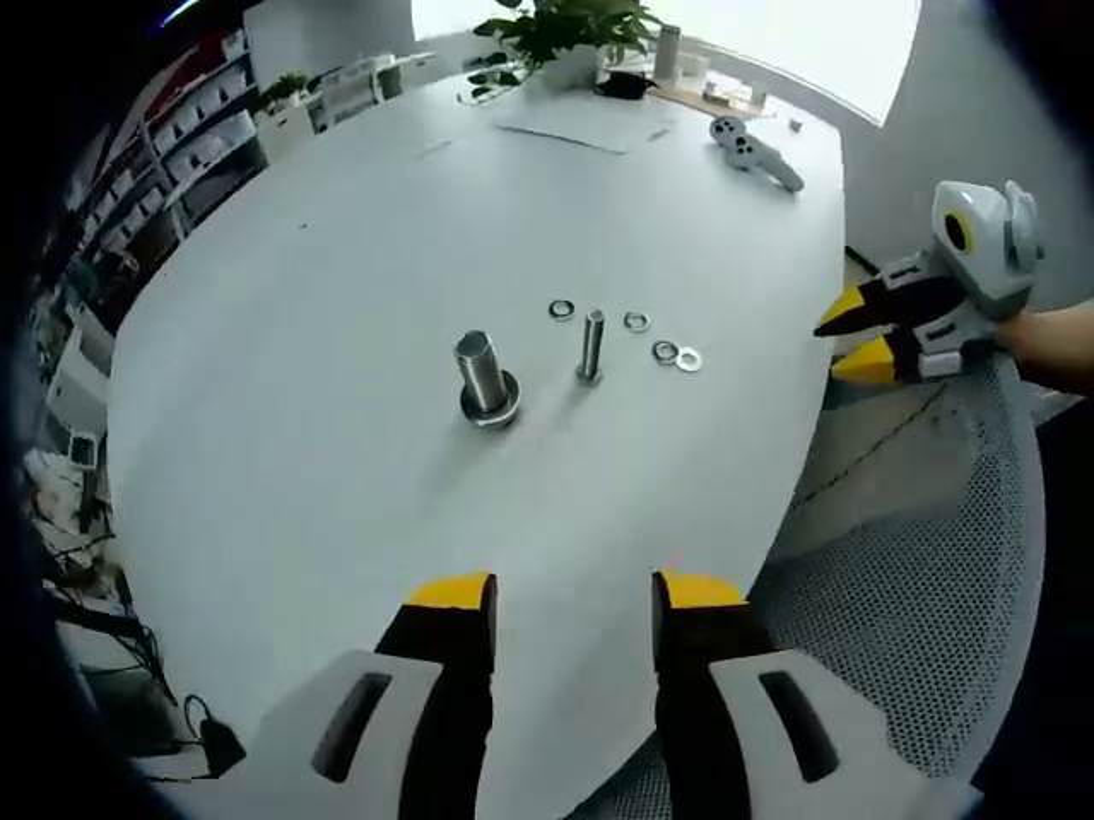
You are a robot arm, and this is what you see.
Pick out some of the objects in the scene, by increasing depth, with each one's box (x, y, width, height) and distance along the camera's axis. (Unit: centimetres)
large silver bolt: [455, 330, 65, 99], 19.7 cm
metal washer: [460, 371, 61, 58], 21.0 cm
large silver bolt: [576, 309, 29, 77], 22.4 cm
metal washer: [675, 347, 28, 25], 24.6 cm
metal washer: [651, 340, 29, 26], 24.8 cm
metal washer: [622, 311, 28, 22], 25.9 cm
metal washer: [549, 299, 27, 22], 26.2 cm
white game controller: [709, 116, 94, 77], 37.8 cm

